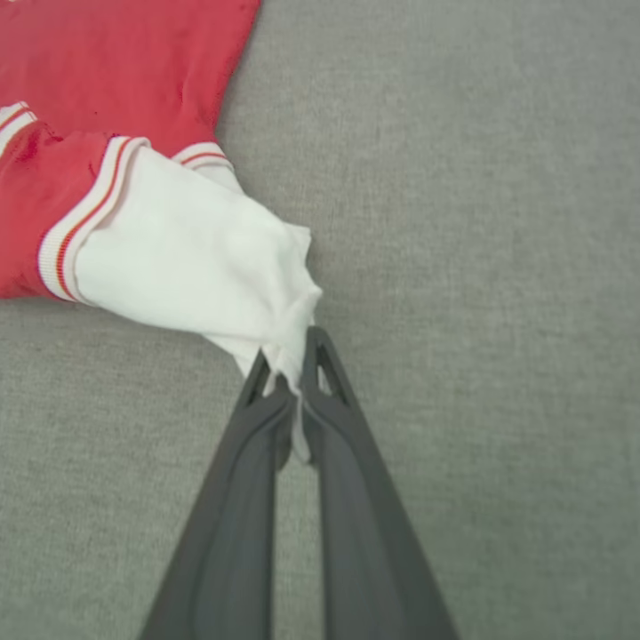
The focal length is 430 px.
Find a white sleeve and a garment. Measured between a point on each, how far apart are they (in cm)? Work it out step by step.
White sleeve: at (192, 260), depth ≈ 14.2 cm
Garment: at (3, 212), depth ≈ 18.3 cm
Gap in the image plane ≈ 9.5 cm
Depth gap = 18.3 − 14.2 = 4.1 cm
Total distance = √(gap in the image plane² + depth gap²) = √(9.5² + 4.1²) = 10.3 cm
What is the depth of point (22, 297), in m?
0.190
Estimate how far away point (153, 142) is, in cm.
20.7
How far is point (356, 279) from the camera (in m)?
0.165
